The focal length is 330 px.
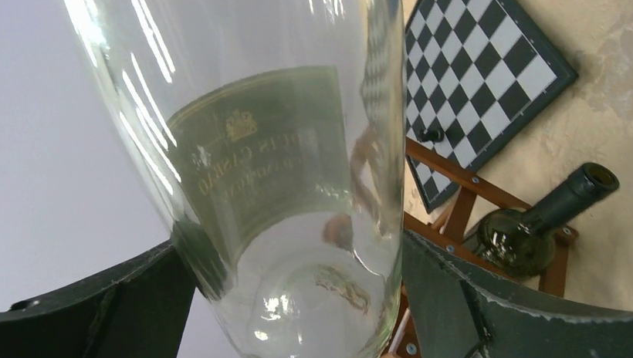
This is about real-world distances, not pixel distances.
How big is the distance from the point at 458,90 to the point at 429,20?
0.147 meters

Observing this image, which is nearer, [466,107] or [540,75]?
[540,75]

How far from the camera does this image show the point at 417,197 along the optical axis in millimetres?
656

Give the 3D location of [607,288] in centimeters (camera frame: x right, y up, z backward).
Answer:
(28.9, -11.0, -32.5)

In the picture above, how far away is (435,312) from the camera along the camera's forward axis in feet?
0.336

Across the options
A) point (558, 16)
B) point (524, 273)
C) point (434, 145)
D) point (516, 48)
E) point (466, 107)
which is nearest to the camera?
point (524, 273)

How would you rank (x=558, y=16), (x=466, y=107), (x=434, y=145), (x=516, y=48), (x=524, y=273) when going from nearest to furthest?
(x=524, y=273) < (x=558, y=16) < (x=516, y=48) < (x=466, y=107) < (x=434, y=145)

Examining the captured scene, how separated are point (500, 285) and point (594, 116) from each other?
346 millimetres

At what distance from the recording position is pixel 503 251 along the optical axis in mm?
318

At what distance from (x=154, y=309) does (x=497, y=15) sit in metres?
0.480

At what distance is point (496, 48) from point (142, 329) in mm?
471

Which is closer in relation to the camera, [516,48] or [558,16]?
[558,16]

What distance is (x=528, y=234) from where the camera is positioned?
306mm

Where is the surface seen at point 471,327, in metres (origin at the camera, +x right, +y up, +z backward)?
(0.037, -0.036, -0.079)

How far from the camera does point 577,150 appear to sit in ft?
1.134

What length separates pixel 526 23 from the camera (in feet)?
1.215

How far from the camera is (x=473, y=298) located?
79 mm

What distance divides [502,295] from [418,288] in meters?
0.045

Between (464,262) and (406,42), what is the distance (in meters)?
0.599

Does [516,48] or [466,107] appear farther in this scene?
[466,107]

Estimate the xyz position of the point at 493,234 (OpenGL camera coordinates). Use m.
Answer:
(0.178, -0.056, -0.331)

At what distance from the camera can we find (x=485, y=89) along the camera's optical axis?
1.434ft

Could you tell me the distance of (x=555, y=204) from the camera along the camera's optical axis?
0.277 metres
